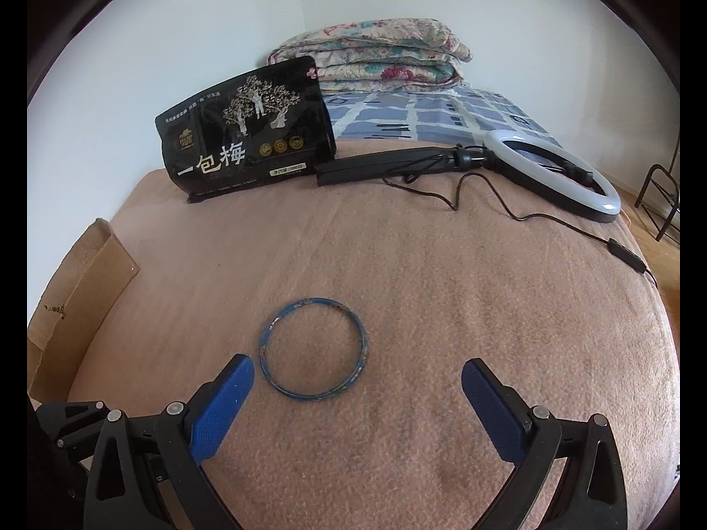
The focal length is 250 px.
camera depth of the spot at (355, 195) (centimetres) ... 25.1
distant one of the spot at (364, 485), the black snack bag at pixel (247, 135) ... black snack bag at pixel (247, 135)
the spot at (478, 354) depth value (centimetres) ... 13.6
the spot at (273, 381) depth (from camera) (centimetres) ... 13.7
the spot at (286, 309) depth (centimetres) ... 17.1
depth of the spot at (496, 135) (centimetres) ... 29.6
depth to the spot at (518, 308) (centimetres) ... 15.1
